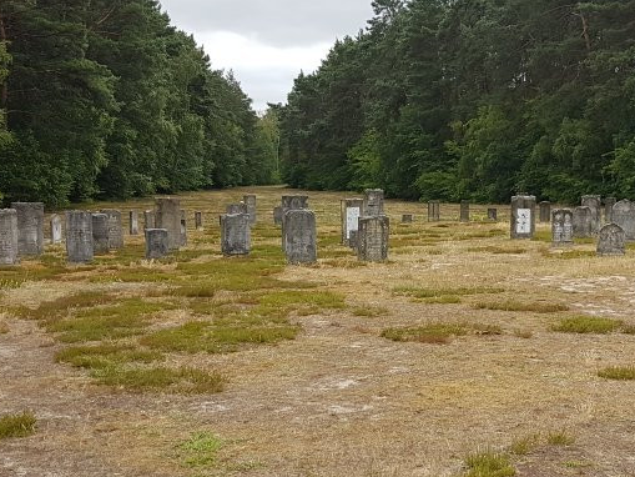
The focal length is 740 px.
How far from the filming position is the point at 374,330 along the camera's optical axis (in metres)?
11.1

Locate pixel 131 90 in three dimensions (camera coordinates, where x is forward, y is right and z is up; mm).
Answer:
(54101, -12793, 10347)

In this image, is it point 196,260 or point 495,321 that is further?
point 196,260

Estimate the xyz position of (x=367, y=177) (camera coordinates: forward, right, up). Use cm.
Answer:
(7450, 520, 608)

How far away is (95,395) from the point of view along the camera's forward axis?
8151 millimetres

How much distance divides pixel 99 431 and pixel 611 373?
17.4ft

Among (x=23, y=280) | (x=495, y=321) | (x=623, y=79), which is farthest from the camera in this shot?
(x=623, y=79)

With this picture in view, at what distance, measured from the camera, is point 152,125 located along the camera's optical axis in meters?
56.9

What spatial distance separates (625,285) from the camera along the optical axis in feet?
48.7

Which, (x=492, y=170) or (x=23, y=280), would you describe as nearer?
(x=23, y=280)

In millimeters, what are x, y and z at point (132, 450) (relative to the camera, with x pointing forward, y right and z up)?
(6372, -1512, -1766)

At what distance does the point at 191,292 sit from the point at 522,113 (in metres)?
43.6

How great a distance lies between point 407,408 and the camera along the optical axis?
23.2 ft

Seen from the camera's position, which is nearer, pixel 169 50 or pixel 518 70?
pixel 518 70

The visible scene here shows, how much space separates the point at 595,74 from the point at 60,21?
3164cm

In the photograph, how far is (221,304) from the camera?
13844 millimetres

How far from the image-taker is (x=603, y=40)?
144 feet

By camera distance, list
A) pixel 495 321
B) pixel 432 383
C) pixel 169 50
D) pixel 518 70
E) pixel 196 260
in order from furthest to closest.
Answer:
pixel 169 50 → pixel 518 70 → pixel 196 260 → pixel 495 321 → pixel 432 383

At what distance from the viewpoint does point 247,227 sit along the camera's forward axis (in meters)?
22.6

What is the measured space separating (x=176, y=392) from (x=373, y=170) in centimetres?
6398

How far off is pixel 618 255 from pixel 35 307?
48.0 ft

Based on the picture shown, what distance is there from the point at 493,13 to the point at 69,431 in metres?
54.1

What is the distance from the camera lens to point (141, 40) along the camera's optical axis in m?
51.0
